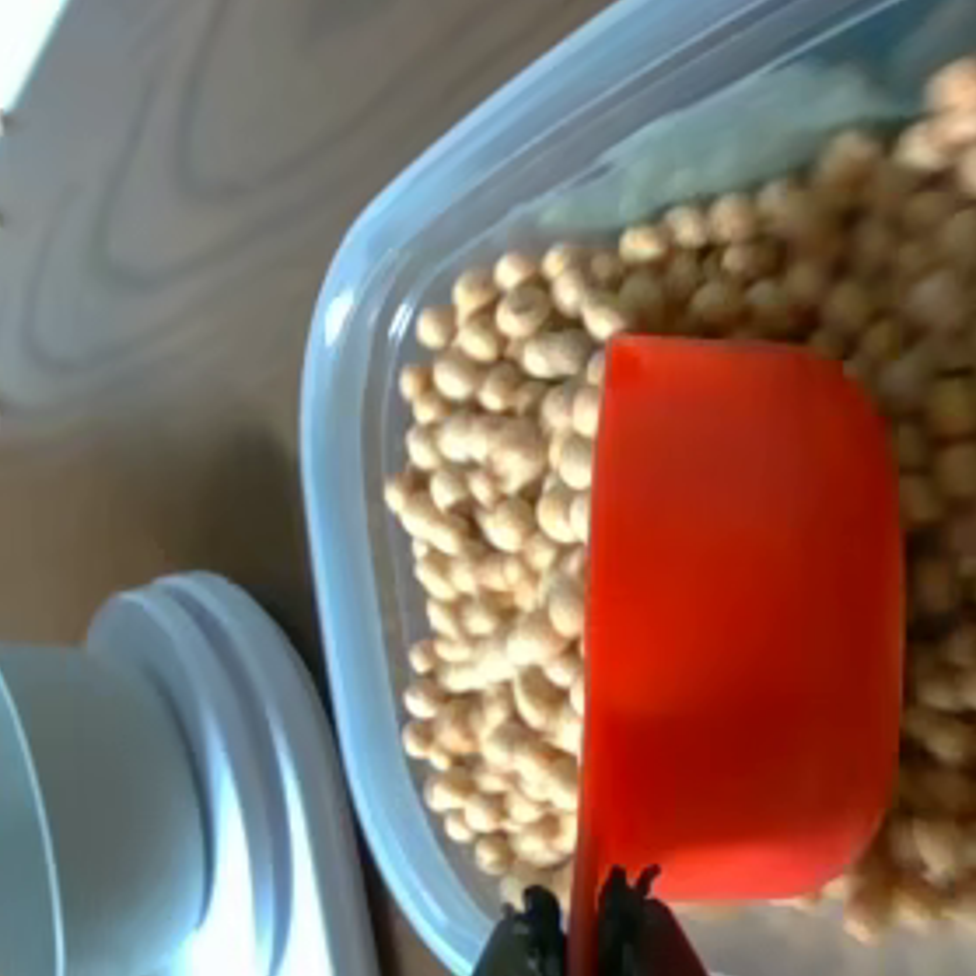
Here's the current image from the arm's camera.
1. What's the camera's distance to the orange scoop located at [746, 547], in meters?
Approximately 0.105 meters
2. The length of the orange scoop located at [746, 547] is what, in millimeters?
Approximately 55 millimeters
